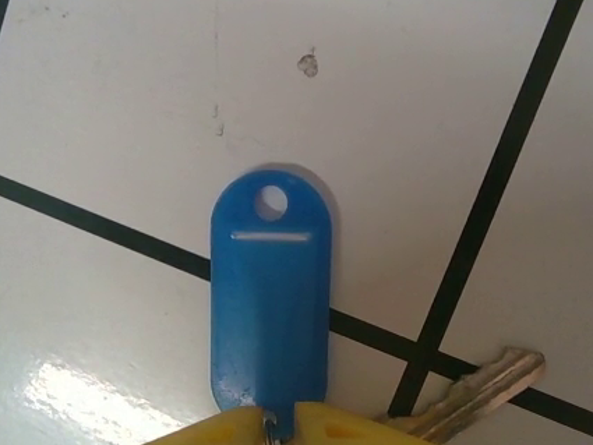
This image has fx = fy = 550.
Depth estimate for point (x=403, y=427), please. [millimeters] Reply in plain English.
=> From the lens, point (x=403, y=427) is about 99mm away.
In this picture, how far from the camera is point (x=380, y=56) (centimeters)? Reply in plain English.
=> The distance between the lens and point (x=380, y=56) is 9.7cm.
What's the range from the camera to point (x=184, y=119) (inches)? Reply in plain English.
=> The z-distance from the camera to point (x=184, y=119) is 4.0in.
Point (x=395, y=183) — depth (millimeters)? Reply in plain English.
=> Point (x=395, y=183) lies at roughly 98mm from the camera.
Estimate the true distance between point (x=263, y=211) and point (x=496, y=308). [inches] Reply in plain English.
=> Going straight from point (x=263, y=211) to point (x=496, y=308) covers 1.7in.
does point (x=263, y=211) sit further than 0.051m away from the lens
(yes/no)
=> Yes
